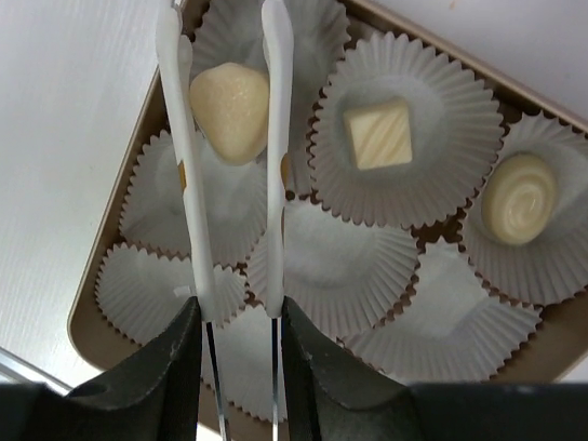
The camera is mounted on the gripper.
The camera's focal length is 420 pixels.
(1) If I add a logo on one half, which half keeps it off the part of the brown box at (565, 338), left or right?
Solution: left
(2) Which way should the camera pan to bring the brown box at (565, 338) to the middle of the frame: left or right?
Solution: right
